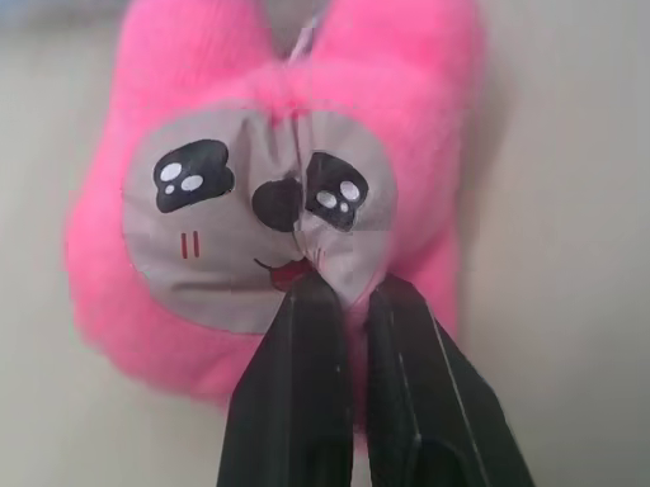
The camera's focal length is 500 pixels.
From where the picture was taken, the spot at pixel column 450, row 289 is about 10 cm away.
The z-distance from the camera to the spot at pixel column 343, row 318 is 7 cm.
For the spot at pixel column 326, row 81 versus the spot at pixel column 466, row 373, the deeper object is the spot at pixel column 326, row 81.
The camera is separated from the spot at pixel column 132, row 72 by 11 cm.
Of the spot at pixel column 158, row 118 and the spot at pixel column 486, row 401, the lower depth value goes to the spot at pixel column 486, row 401.
